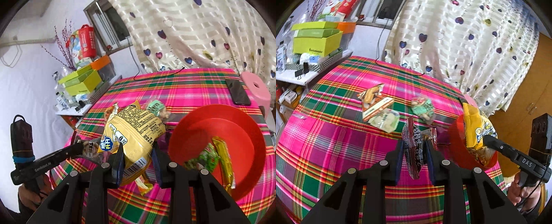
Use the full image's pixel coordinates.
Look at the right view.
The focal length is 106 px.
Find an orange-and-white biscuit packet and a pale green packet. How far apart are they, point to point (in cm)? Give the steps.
Orange-and-white biscuit packet: at (374, 102), depth ≈ 24.1 cm
Pale green packet: at (386, 118), depth ≈ 24.9 cm
Gap in the image plane ≈ 4.9 cm
Depth gap = 24.9 − 24.1 = 0.8 cm
Straight-line distance = √(gap in the image plane² + depth gap²) = √(4.9² + 0.8²) = 5.0 cm
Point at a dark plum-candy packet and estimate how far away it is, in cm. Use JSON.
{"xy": [416, 146], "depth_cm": 10.3}
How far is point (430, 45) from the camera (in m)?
0.550
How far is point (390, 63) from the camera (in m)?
0.557
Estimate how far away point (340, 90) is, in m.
0.269
